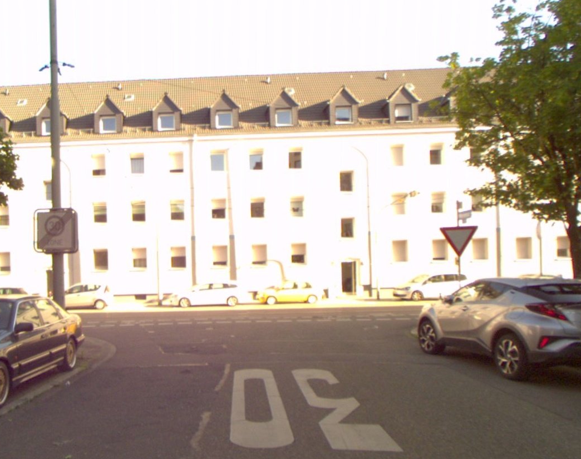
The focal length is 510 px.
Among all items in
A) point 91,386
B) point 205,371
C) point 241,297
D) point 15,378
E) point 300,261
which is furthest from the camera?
point 300,261

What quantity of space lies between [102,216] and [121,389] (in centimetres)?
3092

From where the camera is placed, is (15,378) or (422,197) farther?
(422,197)

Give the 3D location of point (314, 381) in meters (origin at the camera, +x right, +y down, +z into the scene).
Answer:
(0.31, 2.40, 8.14)

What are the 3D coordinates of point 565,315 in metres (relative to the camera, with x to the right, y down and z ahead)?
(3.50, 1.19, 7.84)

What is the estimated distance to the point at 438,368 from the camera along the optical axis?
9.94 m

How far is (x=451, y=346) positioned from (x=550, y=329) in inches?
86.1

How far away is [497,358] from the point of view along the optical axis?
8.60 m

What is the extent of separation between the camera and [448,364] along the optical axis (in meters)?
10.4

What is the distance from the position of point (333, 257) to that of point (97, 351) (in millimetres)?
24047

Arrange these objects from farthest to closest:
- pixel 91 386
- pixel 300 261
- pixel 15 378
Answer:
1. pixel 300 261
2. pixel 91 386
3. pixel 15 378

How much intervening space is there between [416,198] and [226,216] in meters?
12.1

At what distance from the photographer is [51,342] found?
290 inches

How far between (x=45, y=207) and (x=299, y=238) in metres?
16.6

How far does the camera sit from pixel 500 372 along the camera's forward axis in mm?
8217

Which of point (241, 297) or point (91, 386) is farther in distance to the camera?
point (241, 297)

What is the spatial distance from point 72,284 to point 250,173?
44.6 ft

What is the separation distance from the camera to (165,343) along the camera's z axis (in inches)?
500

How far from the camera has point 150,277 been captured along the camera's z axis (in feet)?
103

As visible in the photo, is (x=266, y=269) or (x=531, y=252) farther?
(x=531, y=252)

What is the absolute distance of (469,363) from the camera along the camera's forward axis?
10.6m

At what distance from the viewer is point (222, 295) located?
94.5 ft

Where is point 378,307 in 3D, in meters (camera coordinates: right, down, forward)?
(3.92, 3.88, 26.37)
